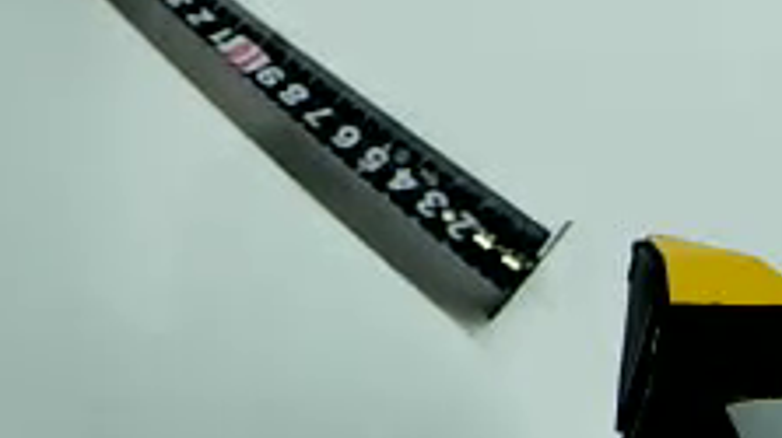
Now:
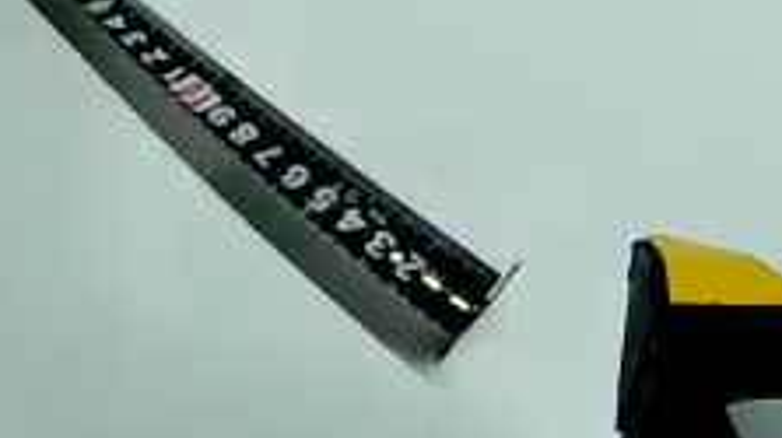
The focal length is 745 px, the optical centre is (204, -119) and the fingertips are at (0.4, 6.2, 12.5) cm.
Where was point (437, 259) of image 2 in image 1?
[488, 218]
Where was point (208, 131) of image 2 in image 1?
[258, 91]
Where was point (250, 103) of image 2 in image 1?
[299, 64]
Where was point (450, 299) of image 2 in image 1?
[501, 258]
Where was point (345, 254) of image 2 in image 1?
[398, 212]
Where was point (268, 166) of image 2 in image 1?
[319, 126]
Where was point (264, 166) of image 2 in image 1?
[315, 126]
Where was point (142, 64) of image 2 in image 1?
[188, 25]
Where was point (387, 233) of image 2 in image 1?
[438, 192]
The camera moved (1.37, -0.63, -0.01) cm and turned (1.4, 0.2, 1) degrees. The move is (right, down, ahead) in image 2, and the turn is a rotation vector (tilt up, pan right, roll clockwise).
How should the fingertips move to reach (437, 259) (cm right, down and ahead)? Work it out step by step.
Match in image 1: (488, 218)
Lens distortion: too large to triangulate
Depth by eye ≈ 15.9 cm
Right of the camera ≈ 5.7 cm
Down from the camera ≈ 9.2 cm
Offset = (right, down, depth) - fingertips = (5.7, 9.2, 15.9) - (0.4, 6.2, 12.5) = (5.3, 3.0, 3.4) cm
Would the fingertips close on that exact spot? no
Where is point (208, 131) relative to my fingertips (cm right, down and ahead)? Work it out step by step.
Match in image 1: (258, 91)
Lens distortion: small
Without the rotation = (258, 91) rotated by (-1.4, -0.2, -1) degrees = (260, 110)
Disparity in x = 260 - 208 = 52 px
Pixels from centre = 260 - 204 = 56 px
Depth = (focal length · move right - pixels from centre · move ahead) / disparity = (745 · 1.37 - 56 · (-0.01)) / 52 = (1020.65 - (-0.56)) / 52 = 1021.21 / 52 = 19.6 cm
Right of the camera ≈ 0.1 cm
Down from the camera ≈ 6.9 cm
Offset = (right, down, depth) - fingertips = (0.1, 6.9, 19.6) - (0.4, 6.2, 12.5) = (-0.3, 0.7, 7.1) cm
Would the fingertips close on that exact spot? no
